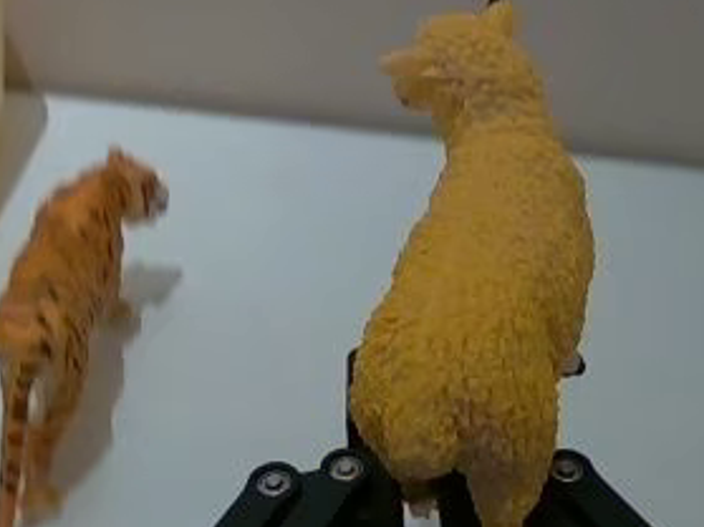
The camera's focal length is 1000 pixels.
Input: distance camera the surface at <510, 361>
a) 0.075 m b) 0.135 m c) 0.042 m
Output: b) 0.135 m
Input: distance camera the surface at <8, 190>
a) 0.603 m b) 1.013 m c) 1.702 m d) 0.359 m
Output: d) 0.359 m
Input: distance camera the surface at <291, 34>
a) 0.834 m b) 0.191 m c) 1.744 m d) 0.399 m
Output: d) 0.399 m
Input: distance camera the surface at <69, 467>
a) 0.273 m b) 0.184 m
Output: a) 0.273 m
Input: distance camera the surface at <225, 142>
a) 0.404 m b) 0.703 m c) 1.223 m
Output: a) 0.404 m
